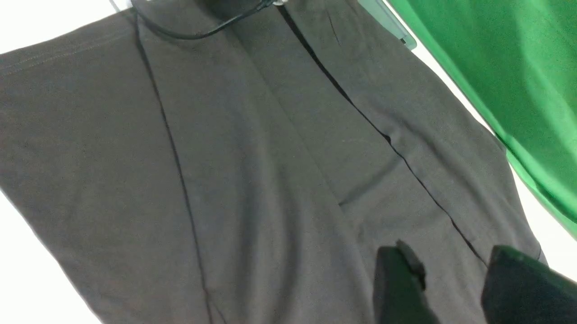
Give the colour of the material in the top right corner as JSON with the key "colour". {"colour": "green"}
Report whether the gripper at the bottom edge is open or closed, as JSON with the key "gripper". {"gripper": "open"}
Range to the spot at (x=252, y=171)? 41.6 cm
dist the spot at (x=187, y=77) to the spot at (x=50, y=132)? 14.1 cm
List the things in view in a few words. Dark grey cloth, green material, dark cable, gripper fingers, white surface
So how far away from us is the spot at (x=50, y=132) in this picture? 36.7 cm
